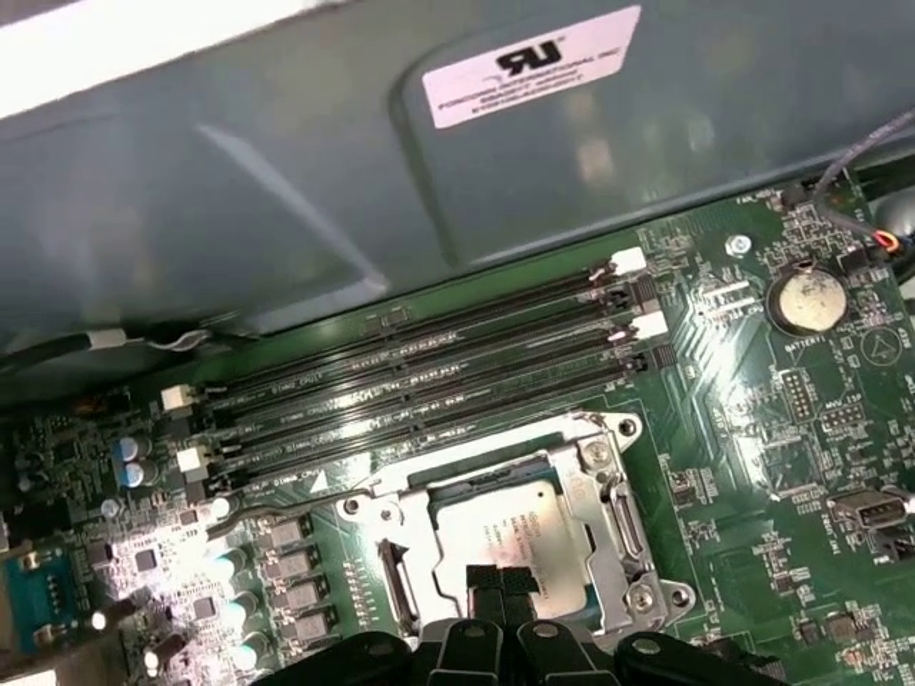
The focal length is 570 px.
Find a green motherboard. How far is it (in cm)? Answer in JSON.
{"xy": [735, 322], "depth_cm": 18.2}
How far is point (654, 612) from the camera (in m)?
0.174
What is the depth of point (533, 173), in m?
0.121
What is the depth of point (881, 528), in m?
0.170
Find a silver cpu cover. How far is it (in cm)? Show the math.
Position in the image: (551, 510)
Edges: (388, 589), (638, 513)
Size in the image = √((638 - 388)² + (589 - 513)²) = 261 px
Physical size ≈ 8.2 cm
Distance = focal length × physical size / size in the image = 570 × 8.2 / 261 = 17.9 cm
